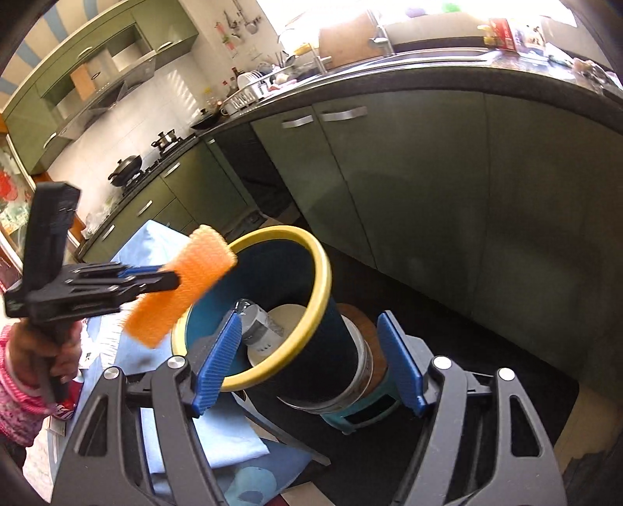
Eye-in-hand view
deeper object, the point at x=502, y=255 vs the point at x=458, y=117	point at x=502, y=255
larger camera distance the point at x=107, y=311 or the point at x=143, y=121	point at x=143, y=121
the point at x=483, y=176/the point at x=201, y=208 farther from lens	point at x=201, y=208
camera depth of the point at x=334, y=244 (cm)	107.8
